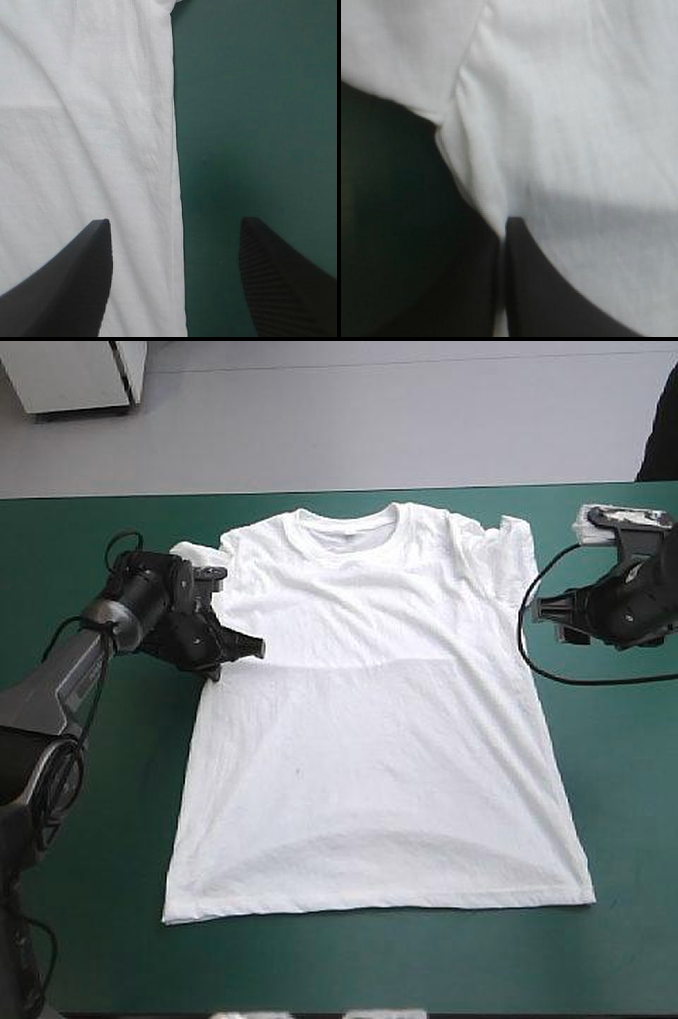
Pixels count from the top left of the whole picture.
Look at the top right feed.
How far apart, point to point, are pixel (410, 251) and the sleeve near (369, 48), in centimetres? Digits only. 6.8
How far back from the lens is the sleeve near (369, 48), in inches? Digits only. 3.9
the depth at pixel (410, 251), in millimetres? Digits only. 123
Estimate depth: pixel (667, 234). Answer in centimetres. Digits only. 12.5
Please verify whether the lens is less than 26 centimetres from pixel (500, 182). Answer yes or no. Yes
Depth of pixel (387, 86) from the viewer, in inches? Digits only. 4.0
